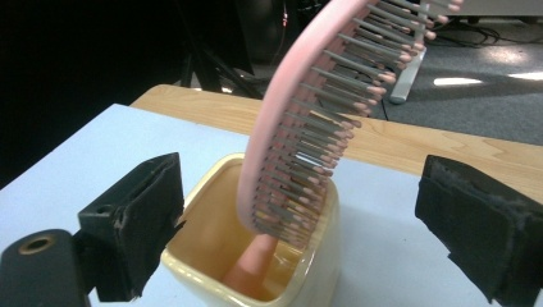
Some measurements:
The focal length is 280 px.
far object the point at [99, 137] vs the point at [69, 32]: the point at [69, 32]
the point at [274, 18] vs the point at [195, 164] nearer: the point at [195, 164]
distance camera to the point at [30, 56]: 89.4 cm
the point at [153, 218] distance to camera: 7.4 cm
